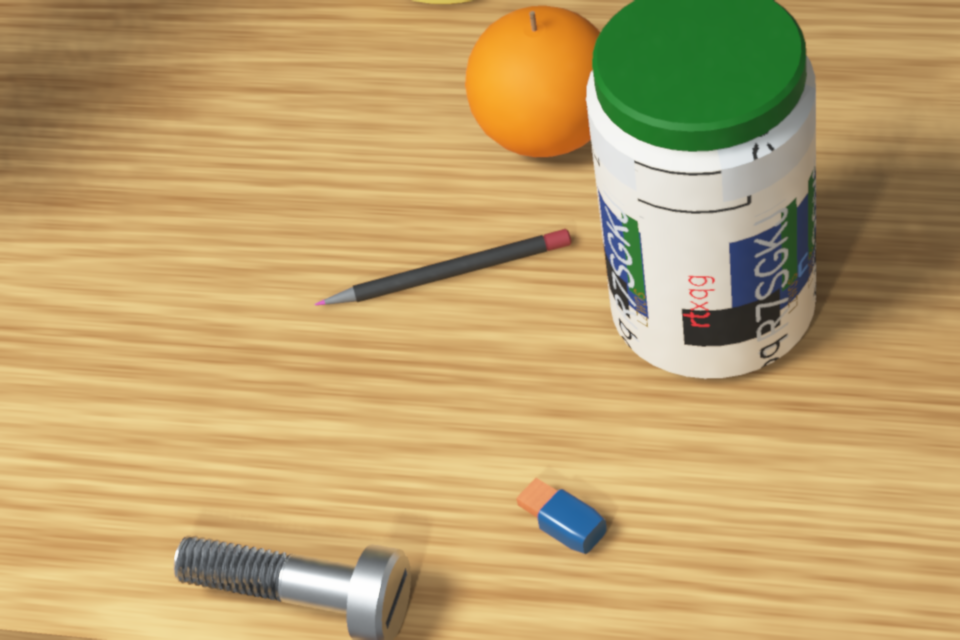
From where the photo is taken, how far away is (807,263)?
0.863 m

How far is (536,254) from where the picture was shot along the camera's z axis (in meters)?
0.947

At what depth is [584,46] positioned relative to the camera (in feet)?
3.103

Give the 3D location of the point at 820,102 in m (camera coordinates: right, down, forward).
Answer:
(0.160, -0.102, 0.987)

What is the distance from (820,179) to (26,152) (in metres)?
0.386

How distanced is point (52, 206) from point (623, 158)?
1.085 feet

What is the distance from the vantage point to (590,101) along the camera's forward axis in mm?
816

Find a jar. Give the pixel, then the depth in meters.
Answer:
(706,181), 0.792 meters

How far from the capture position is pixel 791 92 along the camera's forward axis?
0.784 m

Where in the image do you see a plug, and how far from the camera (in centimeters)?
(563,516), 84.1 centimeters

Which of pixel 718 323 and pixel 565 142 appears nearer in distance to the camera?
pixel 718 323

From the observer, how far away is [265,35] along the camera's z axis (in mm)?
1064

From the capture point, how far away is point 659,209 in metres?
0.810

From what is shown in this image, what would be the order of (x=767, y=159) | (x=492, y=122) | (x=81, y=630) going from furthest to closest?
(x=492, y=122) → (x=81, y=630) → (x=767, y=159)

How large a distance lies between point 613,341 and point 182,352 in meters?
0.193

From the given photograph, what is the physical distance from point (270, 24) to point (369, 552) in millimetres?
356

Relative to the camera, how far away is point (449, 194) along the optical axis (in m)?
0.979

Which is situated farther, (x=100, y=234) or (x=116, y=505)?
(x=100, y=234)

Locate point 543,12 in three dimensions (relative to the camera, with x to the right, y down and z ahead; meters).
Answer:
(0.029, -0.140, 0.956)
